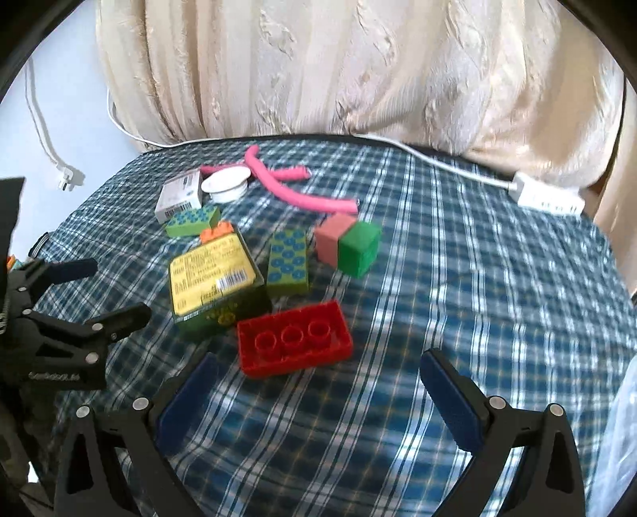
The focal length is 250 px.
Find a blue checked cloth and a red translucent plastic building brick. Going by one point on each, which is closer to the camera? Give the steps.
Blue checked cloth: at (520, 295), depth ≈ 16.6 cm
Red translucent plastic building brick: at (308, 336), depth ≈ 13.5 cm
Compare the depths: 13.5 < 16.6
Closer: red translucent plastic building brick
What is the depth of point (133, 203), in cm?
31.7
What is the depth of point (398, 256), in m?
0.202
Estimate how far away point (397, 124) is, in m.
0.349
